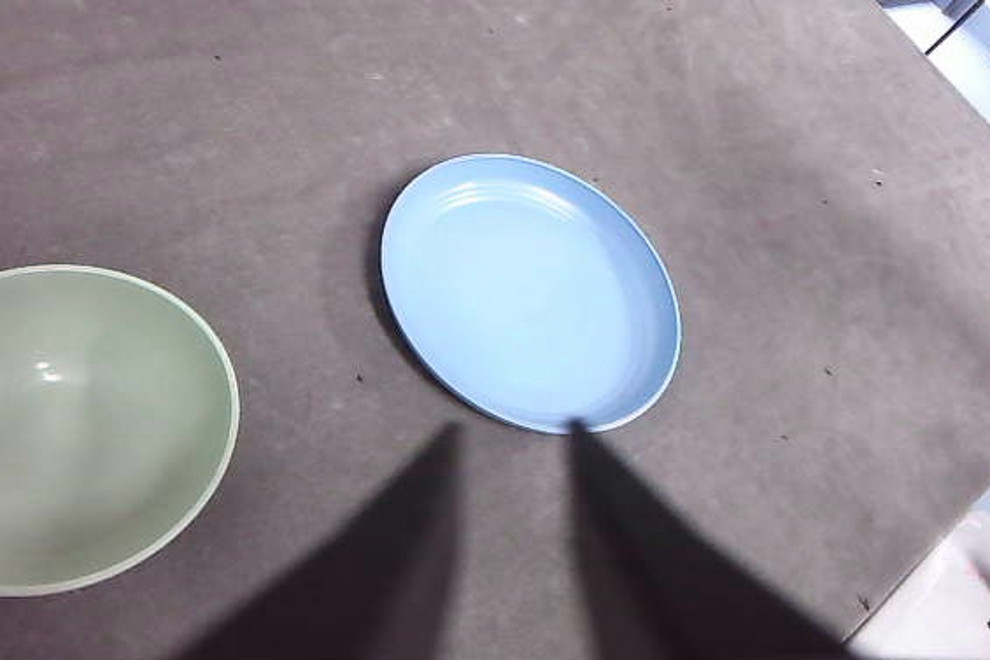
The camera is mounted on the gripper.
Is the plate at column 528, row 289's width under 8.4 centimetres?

no

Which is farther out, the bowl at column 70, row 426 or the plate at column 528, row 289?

Out of the bowl at column 70, row 426 and the plate at column 528, row 289, the one further from the camera is the plate.

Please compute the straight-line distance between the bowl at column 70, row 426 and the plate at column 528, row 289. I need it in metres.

From the bowl at column 70, row 426 to the plate at column 528, row 289 it is 0.259 metres.

